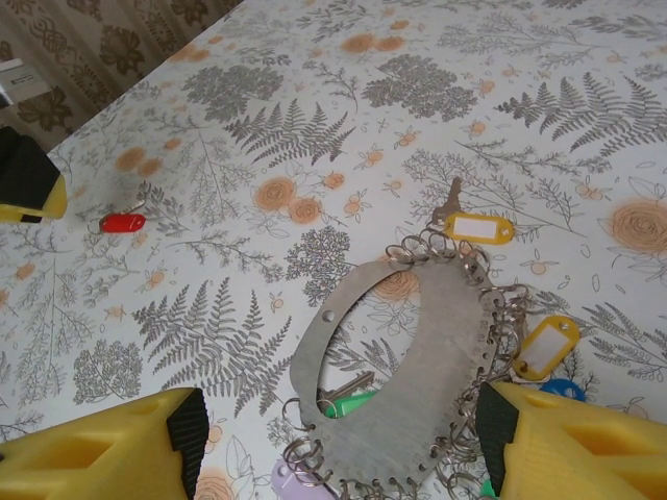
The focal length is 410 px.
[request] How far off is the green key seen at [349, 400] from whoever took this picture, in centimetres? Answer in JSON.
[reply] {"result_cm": 25.9}
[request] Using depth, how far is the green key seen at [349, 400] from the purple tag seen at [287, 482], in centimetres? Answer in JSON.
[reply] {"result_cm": 6.0}
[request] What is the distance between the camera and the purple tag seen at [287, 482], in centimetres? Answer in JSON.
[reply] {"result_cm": 24.2}
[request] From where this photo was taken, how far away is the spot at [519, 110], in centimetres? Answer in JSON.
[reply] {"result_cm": 36.2}
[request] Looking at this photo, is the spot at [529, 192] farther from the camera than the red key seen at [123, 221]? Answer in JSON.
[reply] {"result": false}
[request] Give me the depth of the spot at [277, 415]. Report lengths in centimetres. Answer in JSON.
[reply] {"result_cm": 26.7}
